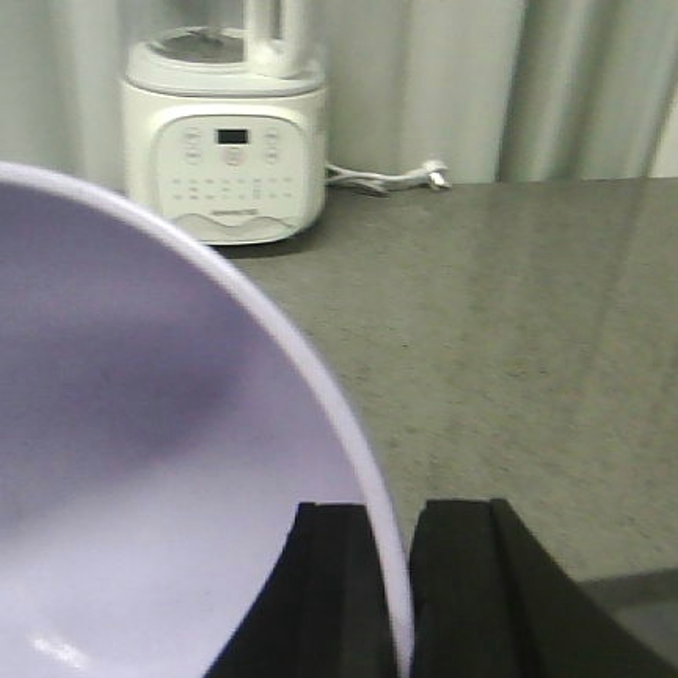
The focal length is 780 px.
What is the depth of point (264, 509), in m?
0.151
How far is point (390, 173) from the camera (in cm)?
99.4
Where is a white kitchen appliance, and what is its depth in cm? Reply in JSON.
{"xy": [222, 101], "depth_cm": 71.0}
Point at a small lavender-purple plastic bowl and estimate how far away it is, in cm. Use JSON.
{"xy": [121, 422], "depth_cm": 15.4}
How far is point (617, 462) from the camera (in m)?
0.600
